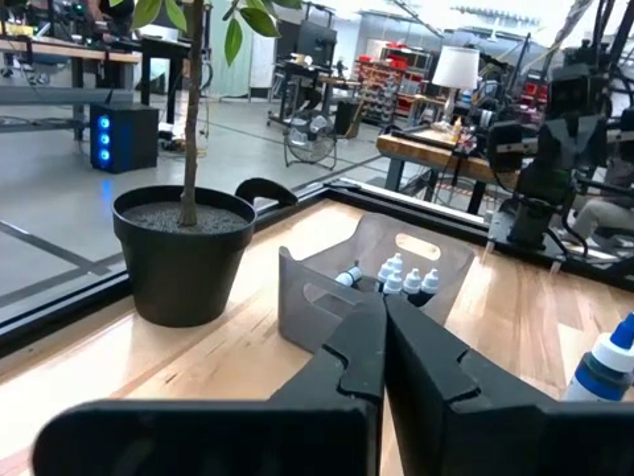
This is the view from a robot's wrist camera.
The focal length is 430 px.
<question>To put a marker next to the blue-capped bottle at [602, 378] on the side nearest the white cap at [412, 279], should it go on the right or left of the blue-capped bottle at [602, 378] in the photo?</question>
<answer>left</answer>
<question>In standard image coordinates, where y grows downward, which of the blue-capped bottle at [602, 378] or the white cap at [412, 279] has the smaller y value?</question>
<answer>the white cap</answer>
<question>If objects in the photo were listed from top to bottom, which of the blue-capped bottle at [602, 378] or the white cap at [412, 279] would come earlier?</question>
<answer>the white cap</answer>
<question>If the robot turns its camera a little to the left, does the blue-capped bottle at [602, 378] move toward the middle of the view?</question>
<answer>no</answer>
<question>Moving straight at a fixed speed, which of the blue-capped bottle at [602, 378] or the white cap at [412, 279] would take the camera fewer seconds to touch?</question>
<answer>the blue-capped bottle</answer>
